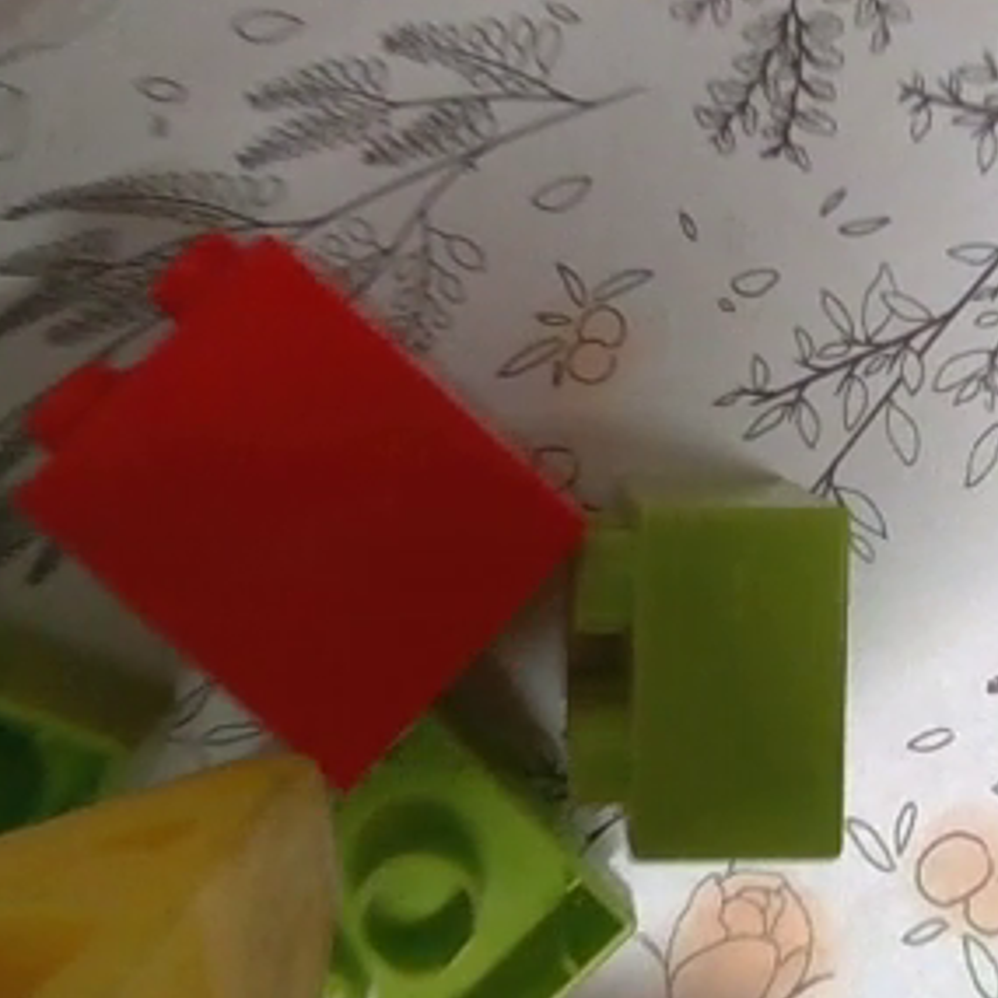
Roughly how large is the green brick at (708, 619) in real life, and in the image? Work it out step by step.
True span: about 3.2 cm
Edges: (703, 857), (712, 490)
Span in pixels = sqrt((712 - 703)^2 + (857 - 490)^2) = 367 px
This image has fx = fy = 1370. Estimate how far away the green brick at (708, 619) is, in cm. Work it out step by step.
Distance = focal length * true span / span in pixels = 1370 * 3.2 / 367 = 11.9 cm
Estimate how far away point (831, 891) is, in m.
0.153
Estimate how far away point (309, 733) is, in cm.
11.7
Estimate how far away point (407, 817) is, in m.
0.139
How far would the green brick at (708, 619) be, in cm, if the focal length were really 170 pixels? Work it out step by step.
Distance = focal length * true span / span in pixels = 170 * 3.2 / 367 = 1.5 cm
